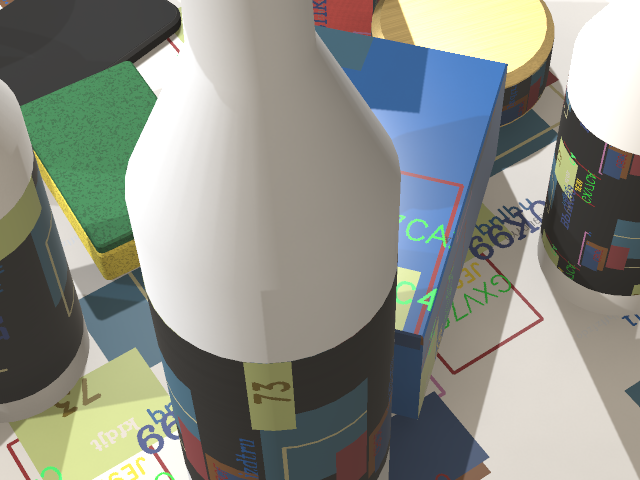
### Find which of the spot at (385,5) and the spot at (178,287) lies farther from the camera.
spot at (385,5)

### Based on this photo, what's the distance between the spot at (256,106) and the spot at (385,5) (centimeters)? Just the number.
31.7

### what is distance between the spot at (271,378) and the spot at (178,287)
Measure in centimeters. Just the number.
4.3

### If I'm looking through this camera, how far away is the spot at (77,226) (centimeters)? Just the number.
57.2

